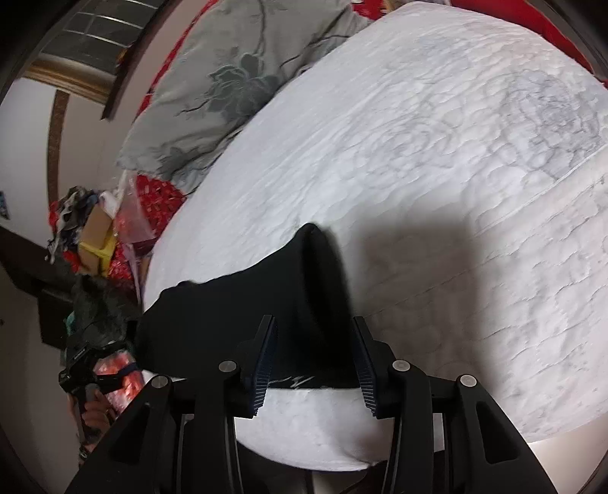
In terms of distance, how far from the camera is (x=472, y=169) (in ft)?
0.370

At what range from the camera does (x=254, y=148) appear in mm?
342

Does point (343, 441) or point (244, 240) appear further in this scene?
point (244, 240)

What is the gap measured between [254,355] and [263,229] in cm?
17.9

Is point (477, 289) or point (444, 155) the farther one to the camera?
point (444, 155)

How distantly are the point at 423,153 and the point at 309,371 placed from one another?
0.564ft

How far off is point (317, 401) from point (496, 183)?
189 mm

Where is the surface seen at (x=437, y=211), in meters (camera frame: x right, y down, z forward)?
(0.078, -0.030, 0.126)

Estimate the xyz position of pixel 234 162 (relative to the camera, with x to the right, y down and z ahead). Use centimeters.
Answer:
(-13.7, -18.1, 38.7)

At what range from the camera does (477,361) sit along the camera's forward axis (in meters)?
0.090

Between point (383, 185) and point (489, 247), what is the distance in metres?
0.088

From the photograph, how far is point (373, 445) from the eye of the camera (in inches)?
4.51

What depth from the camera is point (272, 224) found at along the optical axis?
238 mm

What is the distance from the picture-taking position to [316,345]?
146 millimetres

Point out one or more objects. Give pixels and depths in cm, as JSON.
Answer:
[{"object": "bed", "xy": [456, 152], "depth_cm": 12.2}]

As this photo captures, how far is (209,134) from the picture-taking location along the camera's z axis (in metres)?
0.461

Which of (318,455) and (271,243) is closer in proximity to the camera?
(318,455)

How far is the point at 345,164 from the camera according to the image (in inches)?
7.50
